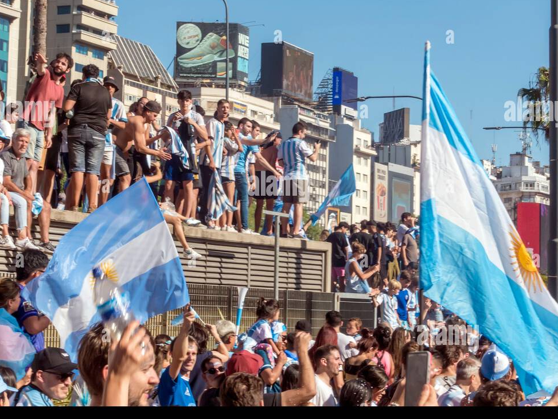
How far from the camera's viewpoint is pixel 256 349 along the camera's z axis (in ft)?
29.6

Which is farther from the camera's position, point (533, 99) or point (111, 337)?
point (533, 99)

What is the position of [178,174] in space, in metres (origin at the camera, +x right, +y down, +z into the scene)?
(-1.43, -0.50, 14.91)

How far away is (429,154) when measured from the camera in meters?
6.88

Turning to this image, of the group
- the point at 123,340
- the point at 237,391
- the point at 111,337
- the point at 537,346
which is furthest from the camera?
the point at 537,346

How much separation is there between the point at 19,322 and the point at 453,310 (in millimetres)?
3012

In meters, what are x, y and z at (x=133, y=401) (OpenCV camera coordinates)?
(-0.57, 0.76, 4.11)

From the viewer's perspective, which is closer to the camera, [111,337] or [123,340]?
[123,340]

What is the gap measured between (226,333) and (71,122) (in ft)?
16.8

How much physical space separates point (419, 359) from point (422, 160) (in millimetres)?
2938

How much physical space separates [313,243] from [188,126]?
14.1 feet

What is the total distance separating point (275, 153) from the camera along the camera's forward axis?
1728cm

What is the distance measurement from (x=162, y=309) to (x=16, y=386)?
1.02 m

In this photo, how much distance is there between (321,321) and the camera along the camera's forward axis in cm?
1632

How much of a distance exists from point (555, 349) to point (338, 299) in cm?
977

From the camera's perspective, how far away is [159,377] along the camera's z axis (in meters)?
6.66

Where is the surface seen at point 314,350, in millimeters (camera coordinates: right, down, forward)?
(263, 1043, 7731)

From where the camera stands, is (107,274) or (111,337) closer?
(111,337)

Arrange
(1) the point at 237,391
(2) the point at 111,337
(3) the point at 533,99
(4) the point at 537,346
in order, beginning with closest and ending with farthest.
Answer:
1. (2) the point at 111,337
2. (1) the point at 237,391
3. (4) the point at 537,346
4. (3) the point at 533,99

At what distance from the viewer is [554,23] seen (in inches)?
408

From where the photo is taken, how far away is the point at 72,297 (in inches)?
259

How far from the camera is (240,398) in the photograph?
546cm

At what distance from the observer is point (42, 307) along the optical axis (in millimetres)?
6529
